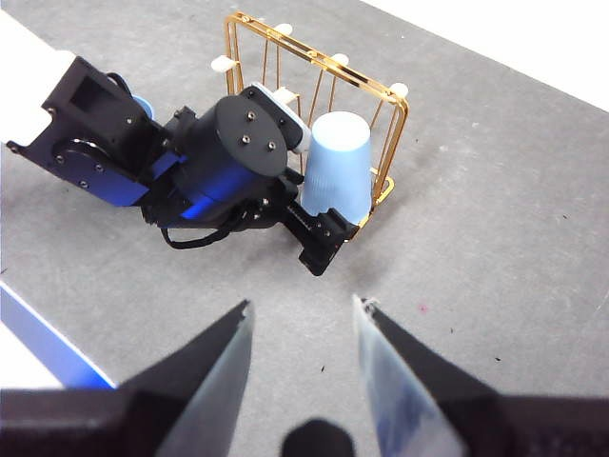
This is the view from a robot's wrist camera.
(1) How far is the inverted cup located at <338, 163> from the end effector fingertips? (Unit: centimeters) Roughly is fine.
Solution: 28 cm
